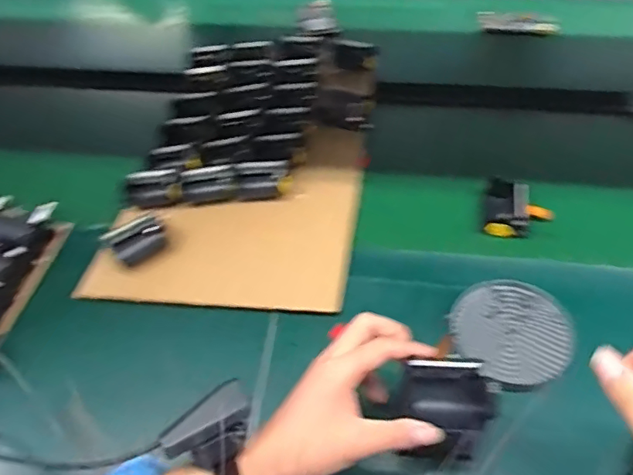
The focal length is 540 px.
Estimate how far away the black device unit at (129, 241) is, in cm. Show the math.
Opposite edges: (112, 253), (164, 227)
Actual size ≈ 7.3 cm
Size in pixels = √((164 − 112)² + (253 − 227)²) = 58 px
Depth = focal length × actual size / size in pixels = 540 × 7.3 / 58 = 68.0 cm
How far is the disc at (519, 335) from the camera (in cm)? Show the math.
Opposite edges: (449, 335), (576, 335)
Actual size ≈ 13.1 cm
Size in pixels = 576 − 449 = 127 px
Depth = focal length × actual size / size in pixels = 540 × 13.1 / 127 = 55.7 cm
